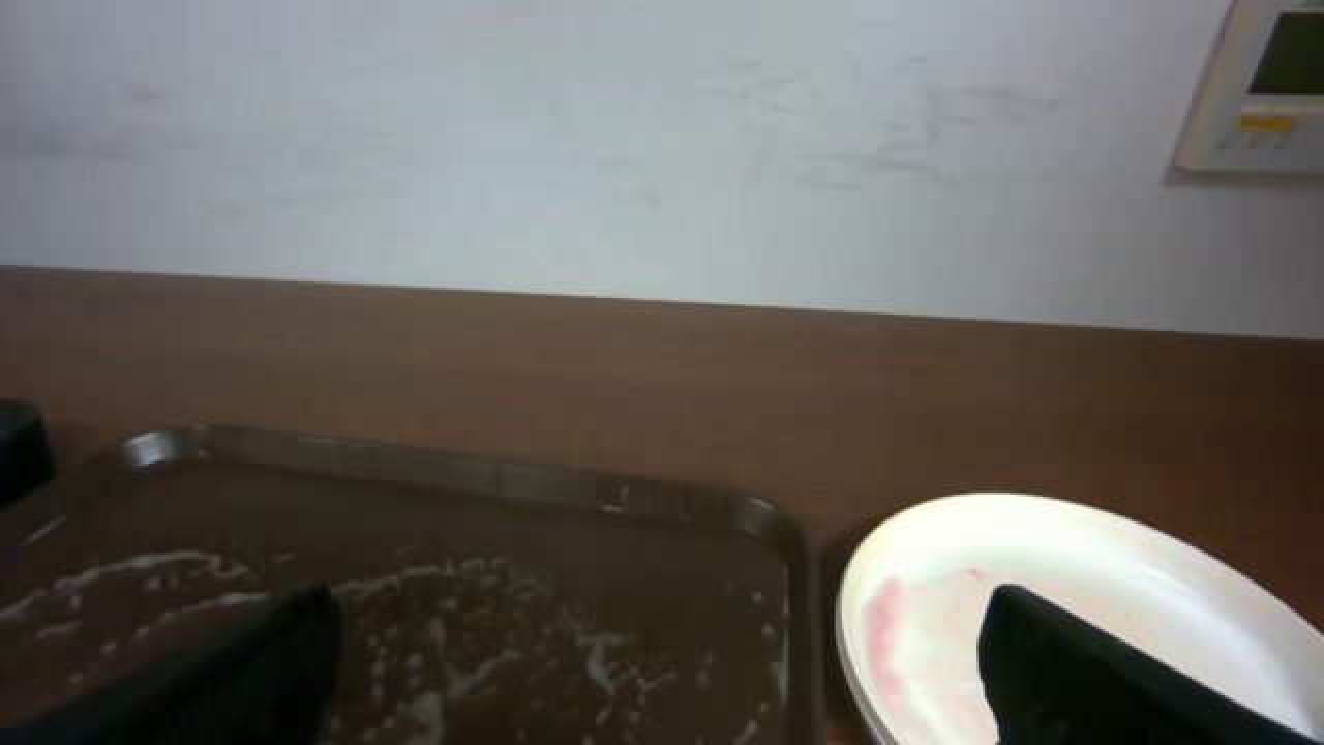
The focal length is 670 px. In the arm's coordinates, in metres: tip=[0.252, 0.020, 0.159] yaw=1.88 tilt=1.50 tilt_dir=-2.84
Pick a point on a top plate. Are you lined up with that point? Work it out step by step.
Top plate: pixel (1037, 570)
Going straight down, the gripper lands: below the image
Offset right in the image: about 0.192 m
Offset up in the image: about 0.179 m
Image right, in the arm's axes = (cos(yaw), sin(yaw)) = (cos(1.88), sin(1.88)) = (-0.304, 0.953)
Image up, in the arm's axes = (-sin(yaw), cos(yaw)) = (-0.953, -0.304)
Move = offset right * image right + offset up * image up = 0.192 * (-0.304, 0.953) + 0.179 * (-0.953, -0.304) = (-0.229, 0.129) m
New position = tip + move = (0.252, 0.020) + (-0.229, 0.129) = (0.023, 0.149) m
Length of the move = sqrt((-0.229)^2 + 0.129^2) = 0.263 m
Lined up (within 0.02 m)? 0.263 >= 0.02, so no
